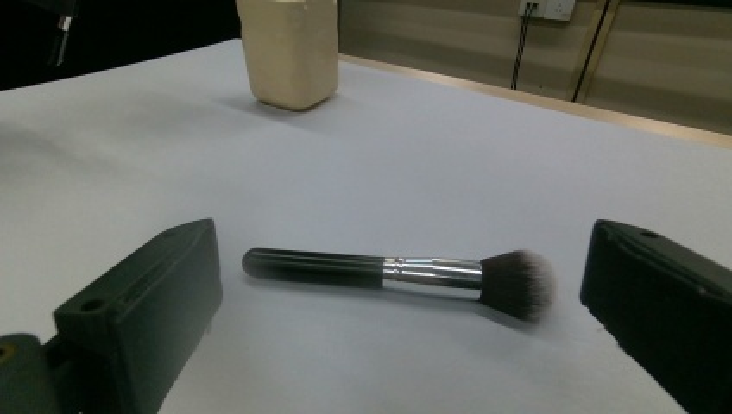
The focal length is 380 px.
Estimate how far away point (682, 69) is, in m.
1.154
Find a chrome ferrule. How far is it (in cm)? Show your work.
Pixel: (441, 271)
Edge pixels: (383, 267), (481, 275)
Span in pixels = √((481 − 383)² + (275 − 267)²) = 98 px
Real span ≈ 5.1 cm
Distance from the camera = focal length × real span ÷ span in pixels = 380 × 5.1 ÷ 98 = 19.8 cm
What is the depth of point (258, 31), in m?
0.365
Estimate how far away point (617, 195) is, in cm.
28.1
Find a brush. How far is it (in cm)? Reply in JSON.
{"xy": [511, 276], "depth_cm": 18.5}
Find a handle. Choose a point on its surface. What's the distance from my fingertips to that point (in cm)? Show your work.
Where the fingertips would meet: pixel (394, 228), depth ≈ 11.2 cm
Handle: pixel (268, 263), depth ≈ 20.6 cm
Forward = object depth − fingertip depth = 20.6 − 11.2 = 9.4 cm
Right of the fingertips ≈ -6.2 cm
Down from the fingertips ≈ 2.5 cm
Total distance = √(forward² + right² + down²) = √(9.4² + (-6.2)² + 2.5²) = 11.5 cm
